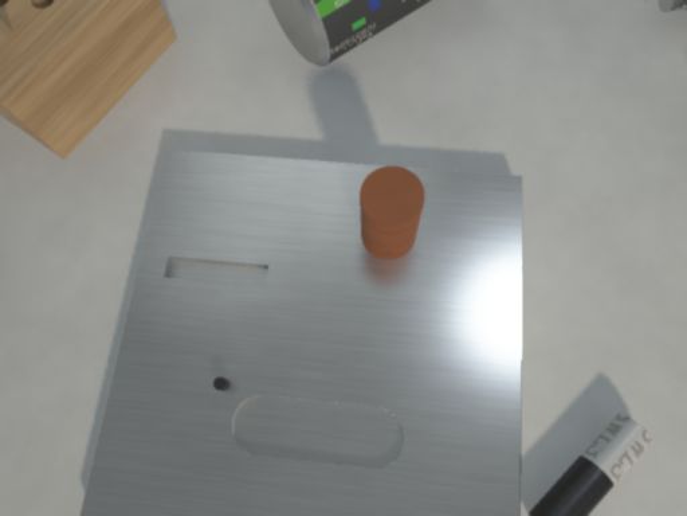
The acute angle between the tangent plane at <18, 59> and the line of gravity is 90°.
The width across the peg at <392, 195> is 3 centimeters.
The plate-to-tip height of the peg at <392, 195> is 5 centimeters.
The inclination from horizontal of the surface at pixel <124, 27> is 90°.
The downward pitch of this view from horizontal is 72°.
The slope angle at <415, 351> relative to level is 0°.
